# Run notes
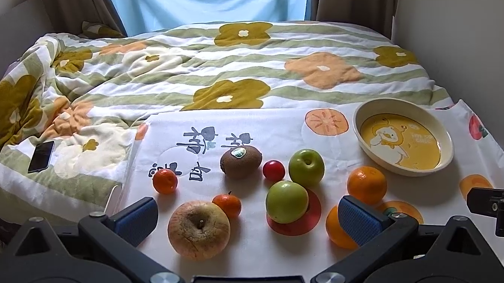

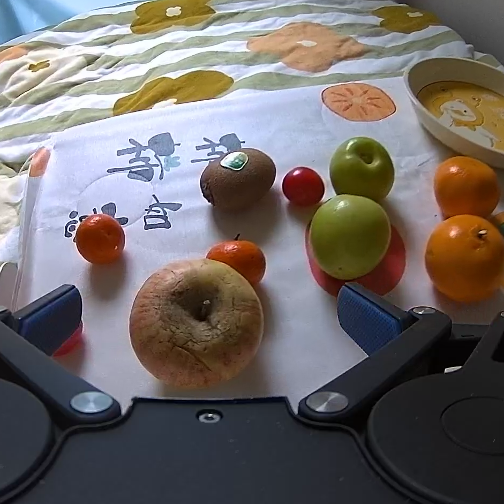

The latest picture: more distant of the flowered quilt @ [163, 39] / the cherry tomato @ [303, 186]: The flowered quilt.
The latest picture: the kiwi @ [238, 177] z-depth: 29.1 cm.
